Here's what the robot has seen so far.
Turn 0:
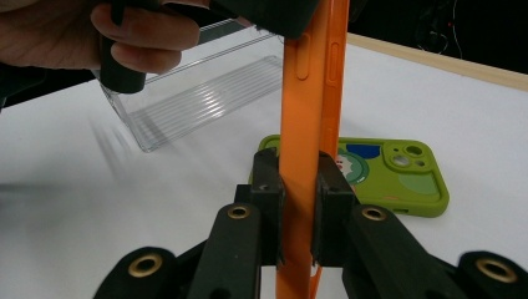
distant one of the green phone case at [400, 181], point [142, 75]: the green phone case at [400, 181]
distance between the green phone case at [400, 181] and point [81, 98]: 17.4 in
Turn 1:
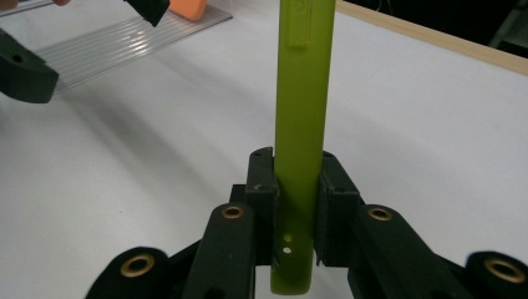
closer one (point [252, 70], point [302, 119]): point [302, 119]
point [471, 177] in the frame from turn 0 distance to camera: 8.7 in
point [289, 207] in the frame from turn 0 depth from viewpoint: 3.2 in
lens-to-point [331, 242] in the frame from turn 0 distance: 2.9 in
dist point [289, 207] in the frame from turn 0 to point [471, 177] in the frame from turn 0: 8.5 in
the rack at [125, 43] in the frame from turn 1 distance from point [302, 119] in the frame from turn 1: 12.8 in
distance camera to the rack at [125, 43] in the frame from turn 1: 12.7 in
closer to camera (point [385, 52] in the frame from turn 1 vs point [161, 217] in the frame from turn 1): point [161, 217] in the frame from turn 1
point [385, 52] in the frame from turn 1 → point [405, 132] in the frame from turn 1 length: 5.2 in
